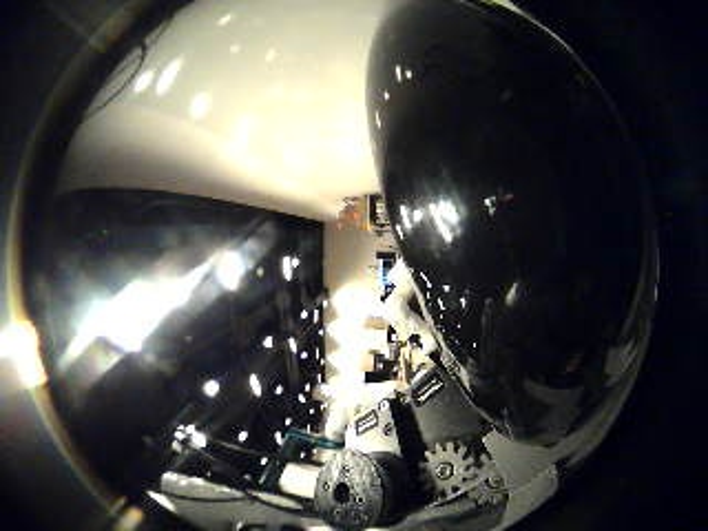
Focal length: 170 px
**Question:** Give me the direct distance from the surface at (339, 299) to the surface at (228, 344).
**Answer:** 3.83m

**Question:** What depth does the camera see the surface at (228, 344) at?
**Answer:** 2.67m

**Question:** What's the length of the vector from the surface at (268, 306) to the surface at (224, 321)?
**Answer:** 1.23m

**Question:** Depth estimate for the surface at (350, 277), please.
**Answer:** 5.76m

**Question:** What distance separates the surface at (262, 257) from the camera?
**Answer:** 3.66m

